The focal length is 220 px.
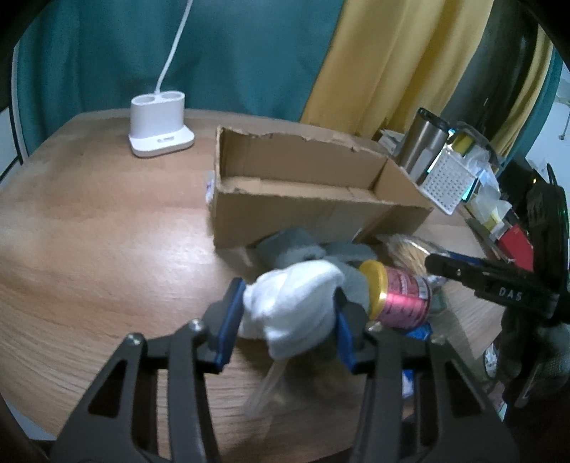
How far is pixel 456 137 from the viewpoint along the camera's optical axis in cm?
34.4

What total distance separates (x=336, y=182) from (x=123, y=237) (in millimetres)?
286

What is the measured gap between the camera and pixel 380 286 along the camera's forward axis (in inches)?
5.77

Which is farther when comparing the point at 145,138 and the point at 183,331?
the point at 145,138

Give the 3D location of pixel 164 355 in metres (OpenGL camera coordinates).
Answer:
(-0.045, -0.046, -0.062)

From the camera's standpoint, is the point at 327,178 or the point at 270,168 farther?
the point at 327,178

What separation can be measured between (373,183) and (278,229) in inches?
8.72

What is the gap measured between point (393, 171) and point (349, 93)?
28.8 cm

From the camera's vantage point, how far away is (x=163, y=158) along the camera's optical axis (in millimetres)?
265

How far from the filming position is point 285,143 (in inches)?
9.95

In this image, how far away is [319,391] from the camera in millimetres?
127

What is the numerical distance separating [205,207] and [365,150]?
234 mm

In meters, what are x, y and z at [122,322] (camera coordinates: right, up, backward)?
(-0.124, -0.068, -0.121)

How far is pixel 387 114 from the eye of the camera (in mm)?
557

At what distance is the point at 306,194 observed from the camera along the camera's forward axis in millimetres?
285

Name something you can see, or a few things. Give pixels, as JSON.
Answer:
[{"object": "table", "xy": [89, 232]}]

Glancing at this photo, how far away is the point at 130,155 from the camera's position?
0.814 ft

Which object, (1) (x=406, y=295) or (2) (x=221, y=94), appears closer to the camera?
(1) (x=406, y=295)
